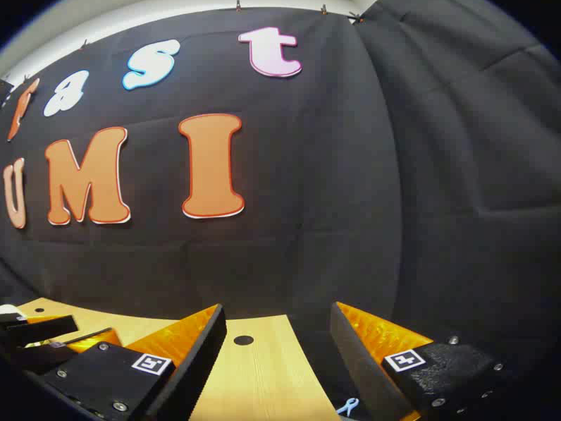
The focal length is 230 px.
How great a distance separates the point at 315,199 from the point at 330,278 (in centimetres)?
27.1

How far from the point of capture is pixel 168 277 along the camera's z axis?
0.60m

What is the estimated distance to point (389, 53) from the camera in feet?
1.67

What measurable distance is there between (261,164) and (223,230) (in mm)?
231

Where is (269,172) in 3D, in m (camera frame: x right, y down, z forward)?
(-0.030, -0.119, 0.623)

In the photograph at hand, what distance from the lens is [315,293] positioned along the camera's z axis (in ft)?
2.18

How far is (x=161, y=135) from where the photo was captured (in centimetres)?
53.9

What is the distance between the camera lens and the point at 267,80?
0.59m

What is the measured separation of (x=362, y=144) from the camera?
58.0 cm

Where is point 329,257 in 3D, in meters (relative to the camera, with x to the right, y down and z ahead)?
(0.145, 0.158, 0.651)

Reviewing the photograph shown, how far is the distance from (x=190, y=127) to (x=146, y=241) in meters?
0.39

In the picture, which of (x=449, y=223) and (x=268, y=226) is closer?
(x=449, y=223)

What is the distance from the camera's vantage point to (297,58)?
1.976 ft

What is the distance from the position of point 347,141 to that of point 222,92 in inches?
15.57

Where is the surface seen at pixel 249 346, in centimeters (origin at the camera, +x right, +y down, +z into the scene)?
(-7.6, 39.7, 48.5)

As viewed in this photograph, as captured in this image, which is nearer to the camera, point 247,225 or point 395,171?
point 395,171

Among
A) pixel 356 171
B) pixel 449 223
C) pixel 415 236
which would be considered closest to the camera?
pixel 449 223

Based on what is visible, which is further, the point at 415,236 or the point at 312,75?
the point at 312,75

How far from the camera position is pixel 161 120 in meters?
0.53

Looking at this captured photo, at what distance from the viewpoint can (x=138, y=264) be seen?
57.1 centimetres

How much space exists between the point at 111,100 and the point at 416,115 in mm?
897

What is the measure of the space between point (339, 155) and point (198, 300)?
0.65 m

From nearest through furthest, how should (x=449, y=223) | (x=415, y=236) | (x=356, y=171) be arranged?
(x=449, y=223)
(x=415, y=236)
(x=356, y=171)
